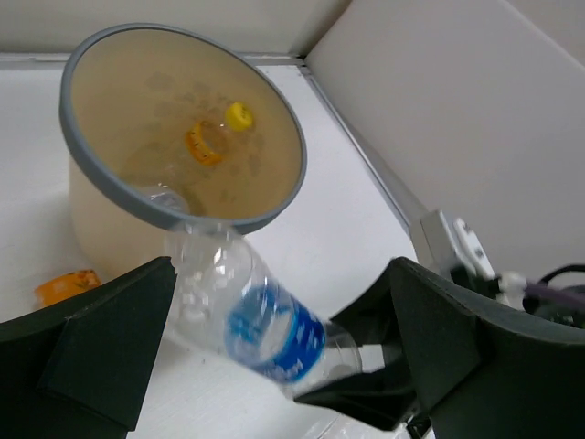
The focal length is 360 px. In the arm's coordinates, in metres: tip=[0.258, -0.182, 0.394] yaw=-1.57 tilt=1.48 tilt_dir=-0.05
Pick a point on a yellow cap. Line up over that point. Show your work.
Yellow cap: at (239, 116)
Spot straight below the gripper: (215, 319)
Offset right in the image: about 0.030 m
Offset up in the image: about 0.301 m
Image right, in the arm's axes = (cos(yaw), sin(yaw)) = (cos(-1.57), sin(-1.57)) = (0.001, -1.000)
Image up, in the arm's axes = (-sin(yaw), cos(yaw)) = (1.000, 0.001)
Move = offset right * image right + offset up * image up = 0.030 * (0.001, -1.000) + 0.301 * (1.000, 0.001) = (0.301, -0.030) m
Target = tip + move = (0.258, -0.182) + (0.301, -0.030) = (0.559, -0.212) m
Length of the move = sqrt(0.301^2 + (-0.030)^2) = 0.302 m
Lined up to begin with (within 0.02 m)? 0.302 >= 0.02, so no
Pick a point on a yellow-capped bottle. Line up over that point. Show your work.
Yellow-capped bottle: at (210, 139)
Spot straight below the gripper: (215, 319)
Offset right in the image: about 0.012 m
Offset up in the image: about 0.311 m
Image right, in the arm's axes = (cos(yaw), sin(yaw)) = (cos(-1.57), sin(-1.57)) = (0.001, -1.000)
Image up, in the arm's axes = (-sin(yaw), cos(yaw)) = (1.000, 0.001)
Move = offset right * image right + offset up * image up = 0.012 * (0.001, -1.000) + 0.311 * (1.000, 0.001) = (0.311, -0.012) m
Target = tip + move = (0.258, -0.182) + (0.311, -0.012) = (0.569, -0.194) m
Length of the move = sqrt(0.311^2 + (-0.012)^2) = 0.311 m
Lined up to begin with (within 0.02 m)? 0.311 >= 0.02, so no
